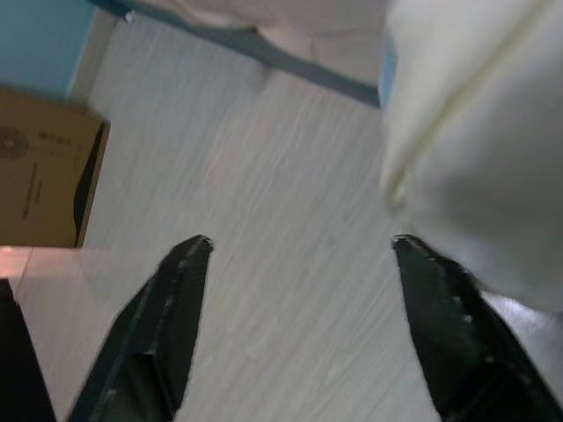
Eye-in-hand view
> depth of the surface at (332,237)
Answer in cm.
57.6
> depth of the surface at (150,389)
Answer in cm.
6.9
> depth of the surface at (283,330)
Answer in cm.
60.9
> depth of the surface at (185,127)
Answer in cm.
84.5
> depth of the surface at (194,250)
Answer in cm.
9.6
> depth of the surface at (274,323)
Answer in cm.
61.9
